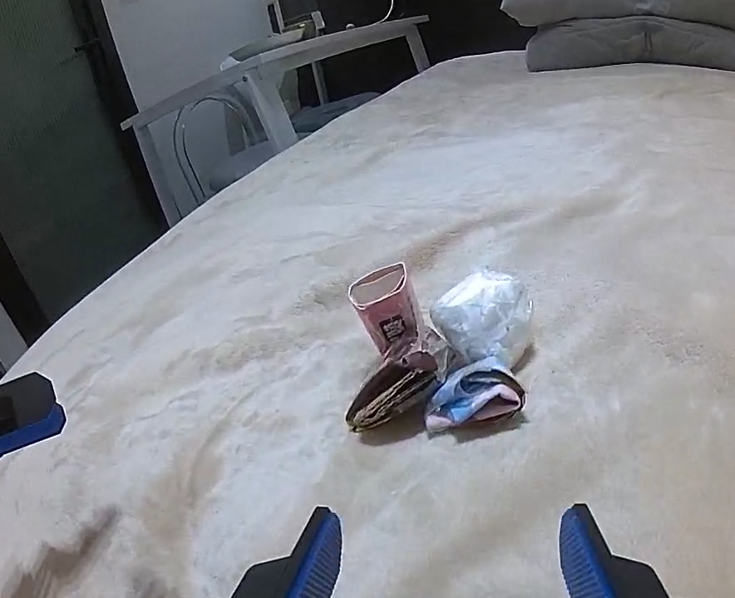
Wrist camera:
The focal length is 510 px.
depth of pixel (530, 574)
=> Roughly 16 centimeters
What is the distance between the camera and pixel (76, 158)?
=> Roughly 139 centimeters
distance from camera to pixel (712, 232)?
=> Roughly 32 centimeters
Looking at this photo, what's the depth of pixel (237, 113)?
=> Roughly 185 centimeters
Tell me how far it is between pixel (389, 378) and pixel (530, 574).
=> Roughly 11 centimeters
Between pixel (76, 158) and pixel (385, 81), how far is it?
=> Roughly 122 centimeters
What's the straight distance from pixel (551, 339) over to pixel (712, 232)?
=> Roughly 18 centimeters
